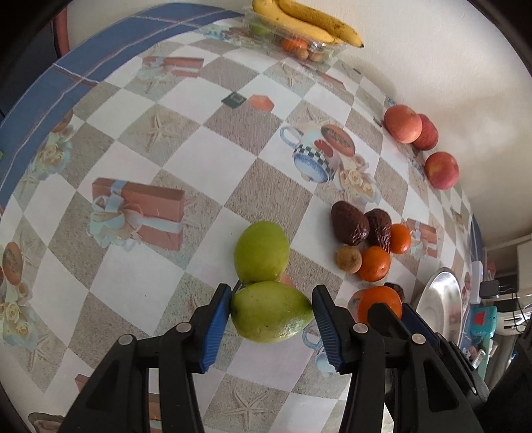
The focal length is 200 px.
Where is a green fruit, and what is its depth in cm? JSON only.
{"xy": [268, 311], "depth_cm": 10.4}
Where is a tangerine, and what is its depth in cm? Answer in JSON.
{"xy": [374, 269], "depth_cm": 16.8}
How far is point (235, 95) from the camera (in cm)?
18.3
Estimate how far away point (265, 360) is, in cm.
14.3
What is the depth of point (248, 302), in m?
0.108
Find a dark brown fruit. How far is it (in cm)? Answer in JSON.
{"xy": [349, 223], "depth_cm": 16.7}
